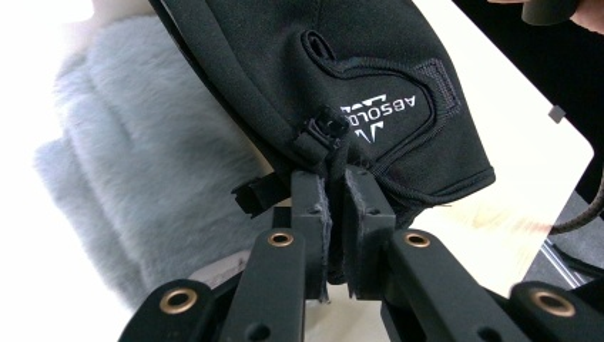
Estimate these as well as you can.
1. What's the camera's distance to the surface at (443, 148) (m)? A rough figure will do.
0.14 m.
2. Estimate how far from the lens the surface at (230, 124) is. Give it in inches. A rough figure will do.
7 in.
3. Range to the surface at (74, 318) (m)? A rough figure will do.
0.17 m.
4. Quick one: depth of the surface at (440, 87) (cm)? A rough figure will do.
14 cm.
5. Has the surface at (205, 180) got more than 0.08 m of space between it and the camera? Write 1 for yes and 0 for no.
1
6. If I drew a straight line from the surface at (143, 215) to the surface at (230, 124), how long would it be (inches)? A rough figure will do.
3 in.
